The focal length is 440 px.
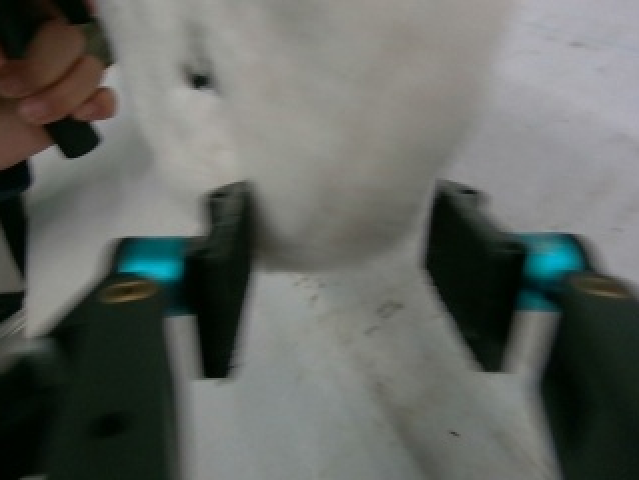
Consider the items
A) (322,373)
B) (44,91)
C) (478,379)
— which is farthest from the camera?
(44,91)

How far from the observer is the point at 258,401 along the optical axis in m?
0.15

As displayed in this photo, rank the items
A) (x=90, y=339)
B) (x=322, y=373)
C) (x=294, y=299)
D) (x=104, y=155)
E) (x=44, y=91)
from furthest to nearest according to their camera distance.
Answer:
(x=104, y=155) → (x=44, y=91) → (x=294, y=299) → (x=322, y=373) → (x=90, y=339)

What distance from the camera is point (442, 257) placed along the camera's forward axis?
4.02 inches

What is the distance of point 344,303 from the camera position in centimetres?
15.5

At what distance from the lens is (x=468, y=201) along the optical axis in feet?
0.32

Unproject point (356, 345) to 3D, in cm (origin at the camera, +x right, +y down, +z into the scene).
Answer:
(1.2, 3.5, 14.4)

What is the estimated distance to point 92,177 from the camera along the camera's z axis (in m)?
0.30

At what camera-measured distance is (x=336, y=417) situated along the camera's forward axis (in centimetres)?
13.3

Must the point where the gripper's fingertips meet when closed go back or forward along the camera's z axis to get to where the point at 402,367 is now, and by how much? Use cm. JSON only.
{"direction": "forward", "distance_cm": 2.1}

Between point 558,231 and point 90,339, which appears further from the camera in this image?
point 558,231

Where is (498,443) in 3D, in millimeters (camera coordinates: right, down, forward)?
(46, 52, 112)

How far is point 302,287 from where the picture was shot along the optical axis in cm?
16.6

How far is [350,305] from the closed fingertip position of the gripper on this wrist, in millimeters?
44

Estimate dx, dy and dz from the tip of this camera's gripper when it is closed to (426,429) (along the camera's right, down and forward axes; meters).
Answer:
(0.024, 0.046, 0.008)

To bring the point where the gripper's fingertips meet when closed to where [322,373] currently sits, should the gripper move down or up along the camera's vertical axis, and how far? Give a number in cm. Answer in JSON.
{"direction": "down", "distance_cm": 3.7}

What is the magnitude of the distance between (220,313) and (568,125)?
144 mm

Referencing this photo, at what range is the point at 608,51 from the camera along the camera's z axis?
0.561 feet

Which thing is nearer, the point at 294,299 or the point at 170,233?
the point at 294,299

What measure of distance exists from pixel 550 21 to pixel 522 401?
0.17m

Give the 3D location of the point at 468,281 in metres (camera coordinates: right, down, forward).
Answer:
(0.030, 0.008, 0.090)

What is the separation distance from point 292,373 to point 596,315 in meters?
0.10

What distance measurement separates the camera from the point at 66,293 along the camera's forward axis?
23.2 centimetres

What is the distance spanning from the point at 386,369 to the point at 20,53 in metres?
0.19

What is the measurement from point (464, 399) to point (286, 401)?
0.06 metres

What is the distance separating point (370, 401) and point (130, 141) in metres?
0.26

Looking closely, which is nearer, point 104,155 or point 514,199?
point 514,199
